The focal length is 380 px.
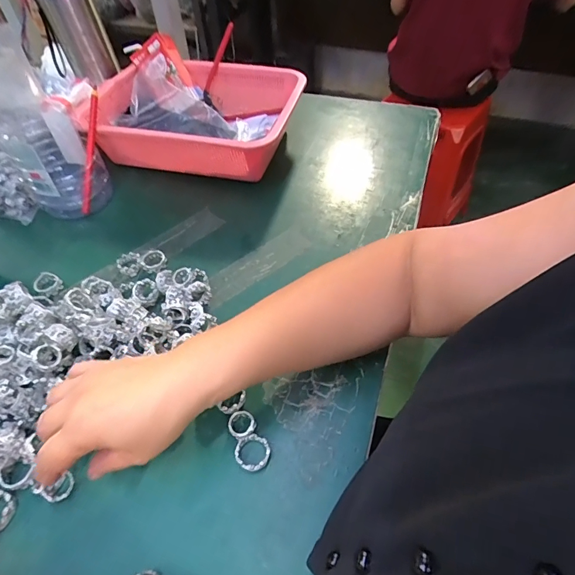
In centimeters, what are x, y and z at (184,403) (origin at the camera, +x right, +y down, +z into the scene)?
(-6.9, 7.8, 25.5)

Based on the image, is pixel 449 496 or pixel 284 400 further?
pixel 284 400

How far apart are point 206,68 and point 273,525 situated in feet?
2.073

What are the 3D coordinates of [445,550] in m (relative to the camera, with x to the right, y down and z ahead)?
(0.067, 0.112, 0.162)

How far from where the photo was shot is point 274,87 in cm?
58.5

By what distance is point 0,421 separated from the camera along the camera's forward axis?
0.320m

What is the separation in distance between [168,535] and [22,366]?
0.190 m

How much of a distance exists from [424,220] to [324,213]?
122.2 centimetres

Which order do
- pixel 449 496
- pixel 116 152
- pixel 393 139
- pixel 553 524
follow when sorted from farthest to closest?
pixel 393 139
pixel 116 152
pixel 449 496
pixel 553 524

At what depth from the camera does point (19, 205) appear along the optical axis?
20.12 inches

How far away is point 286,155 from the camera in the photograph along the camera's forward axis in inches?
22.53

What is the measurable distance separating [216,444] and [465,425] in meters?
0.207

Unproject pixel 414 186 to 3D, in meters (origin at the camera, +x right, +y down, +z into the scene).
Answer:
(0.175, -0.140, 0.526)

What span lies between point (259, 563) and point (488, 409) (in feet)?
0.642

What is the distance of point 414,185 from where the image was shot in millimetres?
526

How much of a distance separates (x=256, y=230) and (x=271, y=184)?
9.1 centimetres

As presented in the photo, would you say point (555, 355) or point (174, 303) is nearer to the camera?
point (555, 355)

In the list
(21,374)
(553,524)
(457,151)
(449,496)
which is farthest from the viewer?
(457,151)

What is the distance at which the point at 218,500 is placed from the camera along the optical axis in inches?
11.67

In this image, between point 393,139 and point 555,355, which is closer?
point 555,355

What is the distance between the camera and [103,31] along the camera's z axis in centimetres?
57.4

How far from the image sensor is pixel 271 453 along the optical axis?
318mm

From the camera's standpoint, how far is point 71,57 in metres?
0.586
